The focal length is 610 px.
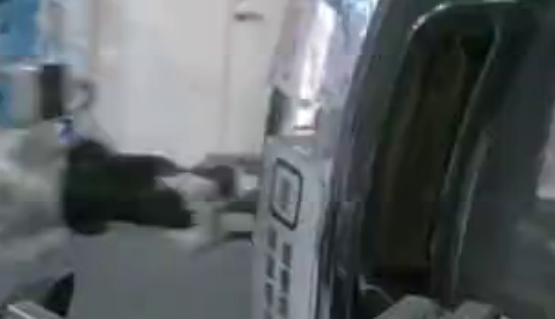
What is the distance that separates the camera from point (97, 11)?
306.8 centimetres

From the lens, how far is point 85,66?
3090 millimetres

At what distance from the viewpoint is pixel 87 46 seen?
3.06m

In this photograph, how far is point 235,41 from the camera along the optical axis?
3158mm

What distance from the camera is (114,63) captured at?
10.206 feet

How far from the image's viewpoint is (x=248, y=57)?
10.415 feet

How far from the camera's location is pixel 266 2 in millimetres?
3147

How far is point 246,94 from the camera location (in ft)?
10.49

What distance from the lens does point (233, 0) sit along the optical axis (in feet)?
10.27
